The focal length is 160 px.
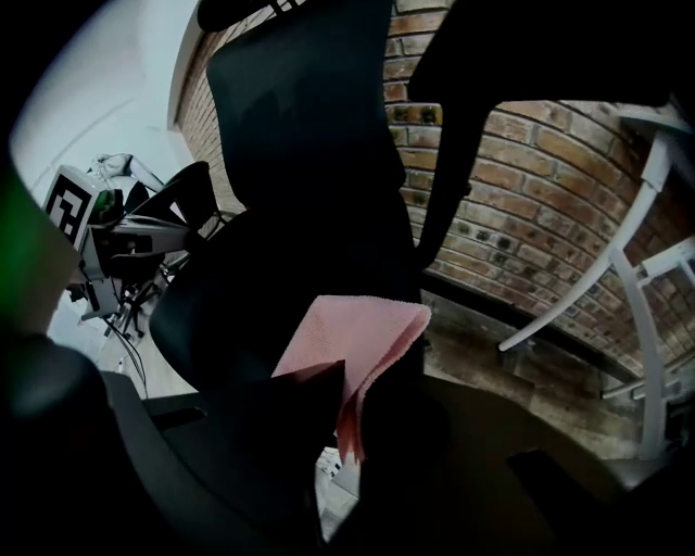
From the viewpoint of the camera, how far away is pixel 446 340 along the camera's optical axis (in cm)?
53.8

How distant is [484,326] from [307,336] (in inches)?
27.17

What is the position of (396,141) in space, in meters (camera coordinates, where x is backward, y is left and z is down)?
(-0.365, -0.123, -0.371)

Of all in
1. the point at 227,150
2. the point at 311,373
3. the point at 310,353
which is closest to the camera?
the point at 311,373

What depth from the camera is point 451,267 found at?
548 millimetres

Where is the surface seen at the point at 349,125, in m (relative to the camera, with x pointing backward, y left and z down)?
(-0.265, 0.006, -0.311)

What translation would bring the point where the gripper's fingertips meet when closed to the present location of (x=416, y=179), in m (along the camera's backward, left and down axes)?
(-0.310, -0.194, -0.336)

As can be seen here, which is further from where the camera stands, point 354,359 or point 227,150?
point 227,150

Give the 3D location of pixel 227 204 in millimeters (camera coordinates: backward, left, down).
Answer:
(-1635, 1527, -892)

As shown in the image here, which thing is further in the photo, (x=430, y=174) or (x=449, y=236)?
(x=449, y=236)

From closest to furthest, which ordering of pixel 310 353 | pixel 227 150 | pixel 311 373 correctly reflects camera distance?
pixel 311 373 < pixel 310 353 < pixel 227 150

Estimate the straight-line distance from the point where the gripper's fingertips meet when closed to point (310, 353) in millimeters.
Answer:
36

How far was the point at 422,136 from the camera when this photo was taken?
1.047ft

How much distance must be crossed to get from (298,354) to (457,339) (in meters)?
0.615

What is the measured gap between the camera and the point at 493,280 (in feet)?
1.510

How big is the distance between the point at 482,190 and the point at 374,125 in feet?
1.006

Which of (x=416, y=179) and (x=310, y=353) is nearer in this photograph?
(x=310, y=353)

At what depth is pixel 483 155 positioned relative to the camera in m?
0.266

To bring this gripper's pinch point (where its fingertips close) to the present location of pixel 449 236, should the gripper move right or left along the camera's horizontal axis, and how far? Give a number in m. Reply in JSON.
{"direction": "right", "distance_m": 0.321}

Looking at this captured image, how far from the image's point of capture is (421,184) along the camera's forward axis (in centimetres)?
41.6

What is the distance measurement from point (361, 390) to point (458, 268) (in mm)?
589

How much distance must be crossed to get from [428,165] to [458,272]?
0.377 meters

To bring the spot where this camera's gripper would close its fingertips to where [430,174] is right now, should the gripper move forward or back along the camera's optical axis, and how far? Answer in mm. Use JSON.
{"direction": "forward", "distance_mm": 275}

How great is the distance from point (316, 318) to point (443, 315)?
61.5 cm

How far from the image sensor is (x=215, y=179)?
4.374ft

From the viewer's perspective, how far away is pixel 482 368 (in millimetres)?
442

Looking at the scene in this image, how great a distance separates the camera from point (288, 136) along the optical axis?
30.5 cm
